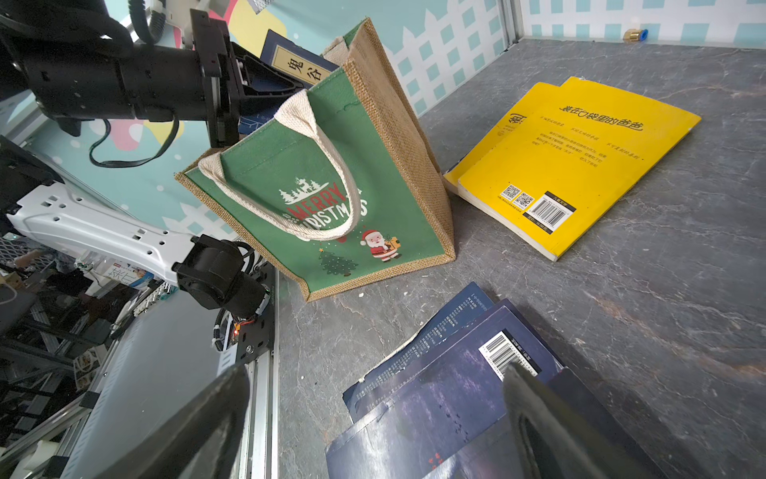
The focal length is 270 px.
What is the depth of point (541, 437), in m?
0.070
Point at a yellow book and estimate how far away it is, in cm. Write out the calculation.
Pixel: (549, 180)
Endpoints: (502, 223), (636, 94)
Apparent size = √((636 − 502)² + (223 − 94)²) = 186 px
Actual size ≈ 21.3 cm
Depth = focal length × actual size / apparent size = 270 × 21.3 / 186 = 30.9 cm
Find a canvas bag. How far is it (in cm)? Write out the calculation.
Pixel: (325, 188)
Endpoints: (280, 108), (416, 270)
Apparent size = √((416 − 280)² + (270 − 108)²) = 212 px
Actual size ≈ 24.4 cm
Depth = focal length × actual size / apparent size = 270 × 24.4 / 212 = 31.1 cm
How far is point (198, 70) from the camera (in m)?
0.238
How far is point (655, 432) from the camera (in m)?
0.183
